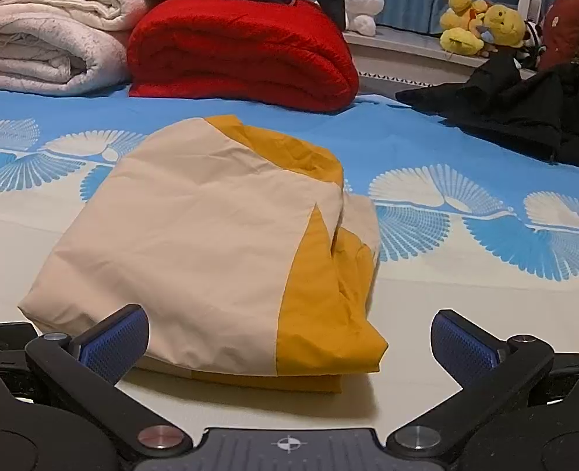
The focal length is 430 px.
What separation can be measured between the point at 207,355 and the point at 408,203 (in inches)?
18.59

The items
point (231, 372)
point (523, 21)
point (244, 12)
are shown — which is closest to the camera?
point (231, 372)

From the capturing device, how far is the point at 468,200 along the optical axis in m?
0.71

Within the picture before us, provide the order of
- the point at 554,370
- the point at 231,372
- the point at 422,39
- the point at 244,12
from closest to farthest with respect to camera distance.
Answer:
the point at 554,370
the point at 231,372
the point at 244,12
the point at 422,39

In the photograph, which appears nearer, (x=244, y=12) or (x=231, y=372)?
(x=231, y=372)

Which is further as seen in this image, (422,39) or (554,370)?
(422,39)

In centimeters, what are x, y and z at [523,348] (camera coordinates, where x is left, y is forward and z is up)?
(-5.1, 8.4, -2.6)

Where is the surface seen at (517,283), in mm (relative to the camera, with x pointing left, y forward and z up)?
(-301, 520, -67)

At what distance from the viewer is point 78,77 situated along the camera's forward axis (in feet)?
3.30

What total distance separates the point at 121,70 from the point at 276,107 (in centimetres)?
44.8

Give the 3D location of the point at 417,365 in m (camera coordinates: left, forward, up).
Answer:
(-0.121, 0.389, -0.125)

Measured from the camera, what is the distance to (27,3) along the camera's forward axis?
3.144ft

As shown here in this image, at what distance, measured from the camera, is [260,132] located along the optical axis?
56.1cm

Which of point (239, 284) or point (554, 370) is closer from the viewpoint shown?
point (554, 370)

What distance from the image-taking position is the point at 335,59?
1007 mm

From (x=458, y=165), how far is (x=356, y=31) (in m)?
0.88

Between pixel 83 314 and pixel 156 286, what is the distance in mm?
64

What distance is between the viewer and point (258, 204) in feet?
1.53

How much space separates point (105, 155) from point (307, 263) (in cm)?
51.1

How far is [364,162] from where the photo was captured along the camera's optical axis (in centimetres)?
80.8

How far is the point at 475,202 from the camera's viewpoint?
0.71 metres

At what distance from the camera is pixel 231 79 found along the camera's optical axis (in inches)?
41.12

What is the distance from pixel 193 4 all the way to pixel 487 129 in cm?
83.5
